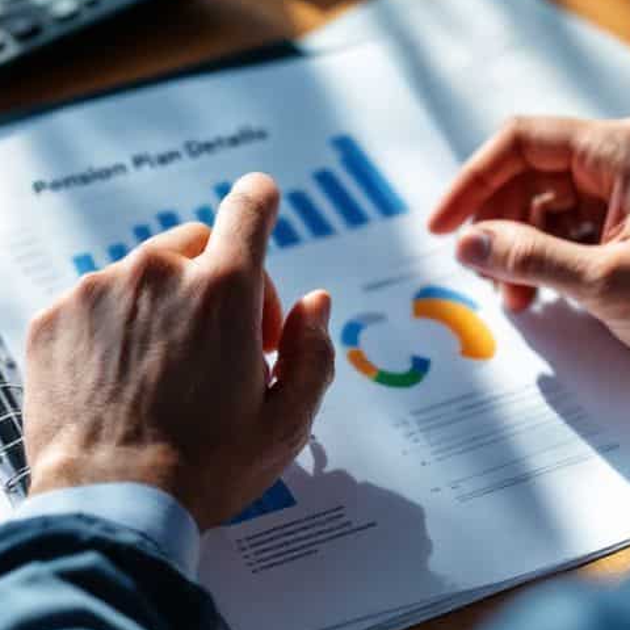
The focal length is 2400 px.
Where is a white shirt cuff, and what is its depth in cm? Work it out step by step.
Location: (126, 515)
Opposite edges: (26, 498), (201, 537)
Span in pixels = sqrt((201 - 26)**2 + (537 - 498)**2) = 179 px
Real span ~ 6.8 cm
Distance = focal length * real span / span in pixels = 2400 * 6.8 / 179 = 91.2 cm
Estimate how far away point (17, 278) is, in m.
1.050
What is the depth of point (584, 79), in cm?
120.5
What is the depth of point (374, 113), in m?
1.161
